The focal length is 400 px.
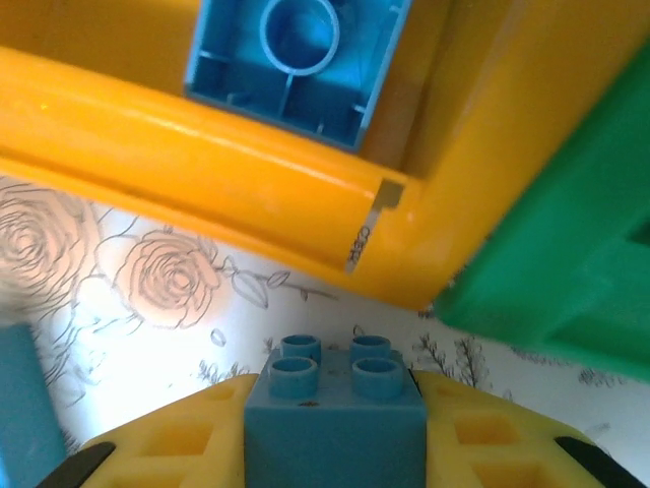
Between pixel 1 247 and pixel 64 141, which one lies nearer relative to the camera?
pixel 64 141

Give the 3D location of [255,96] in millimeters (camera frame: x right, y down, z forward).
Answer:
(-18, -36, 96)

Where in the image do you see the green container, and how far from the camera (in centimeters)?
[569,254], 4.9 centimeters

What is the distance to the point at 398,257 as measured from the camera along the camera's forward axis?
2.43 inches

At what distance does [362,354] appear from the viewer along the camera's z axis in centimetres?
8.8

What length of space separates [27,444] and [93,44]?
10.3cm

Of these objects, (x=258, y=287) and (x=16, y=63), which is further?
(x=258, y=287)

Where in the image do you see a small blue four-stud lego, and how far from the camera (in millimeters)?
[335, 402], 68 millimeters

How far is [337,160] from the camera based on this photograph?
0.059m

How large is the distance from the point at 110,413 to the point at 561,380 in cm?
12.1

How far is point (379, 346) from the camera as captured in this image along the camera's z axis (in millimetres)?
89

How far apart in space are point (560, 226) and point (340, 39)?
0.071m

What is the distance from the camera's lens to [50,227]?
108mm

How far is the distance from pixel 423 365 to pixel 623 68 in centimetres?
8.3

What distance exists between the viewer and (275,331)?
0.105 m

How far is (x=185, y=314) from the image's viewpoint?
0.348 ft

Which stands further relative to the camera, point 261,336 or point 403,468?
point 261,336

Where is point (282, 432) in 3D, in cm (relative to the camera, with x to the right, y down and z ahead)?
(-0.7, 3.1, 6.5)

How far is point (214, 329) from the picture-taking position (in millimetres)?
106
